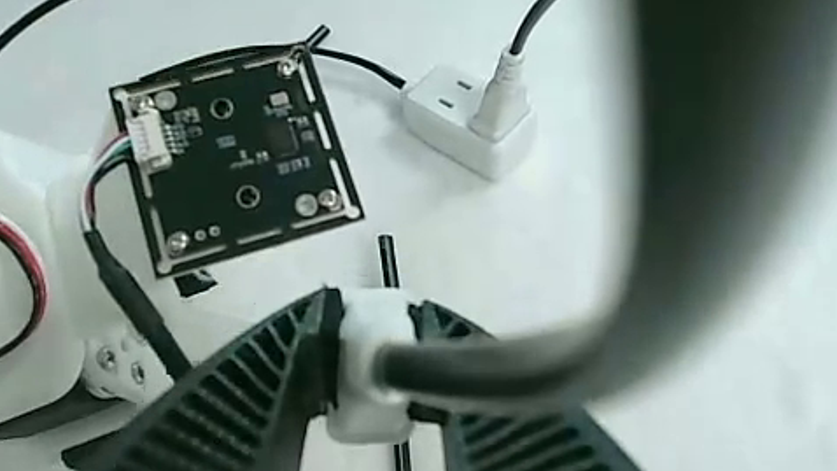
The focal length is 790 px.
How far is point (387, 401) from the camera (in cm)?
12.3
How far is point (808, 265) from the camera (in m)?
0.28
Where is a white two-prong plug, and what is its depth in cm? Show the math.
Position in the image: (478, 123)
Opposite edges: (460, 71), (483, 175)
Size in pixels = sqrt((483 - 460)^2 + (175 - 71)^2) = 107 px
Actual size ≈ 4.5 cm
Depth = focal length * actual size / size in pixels = 790 * 4.5 / 107 = 33.2 cm
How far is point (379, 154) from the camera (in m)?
0.33
